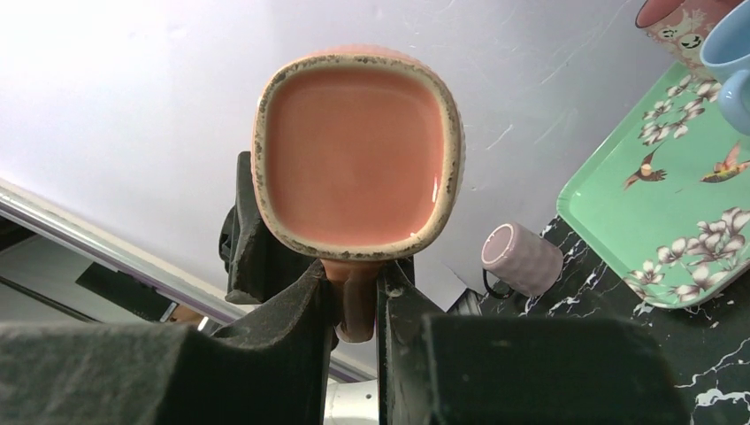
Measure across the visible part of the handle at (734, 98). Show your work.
Real span: about 4.9 cm
Opposite edges: (734, 73), (734, 127)
Apparent span = 127 - 73 = 54 px
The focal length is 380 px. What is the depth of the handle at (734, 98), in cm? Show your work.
Distance from the camera = focal length * real span / apparent span = 380 * 4.9 / 54 = 34.5 cm
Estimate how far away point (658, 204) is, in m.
0.45
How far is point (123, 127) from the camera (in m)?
0.66
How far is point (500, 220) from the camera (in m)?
0.69
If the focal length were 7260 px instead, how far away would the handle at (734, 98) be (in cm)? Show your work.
Distance from the camera = focal length * real span / apparent span = 7260 * 4.9 / 54 = 658.8 cm
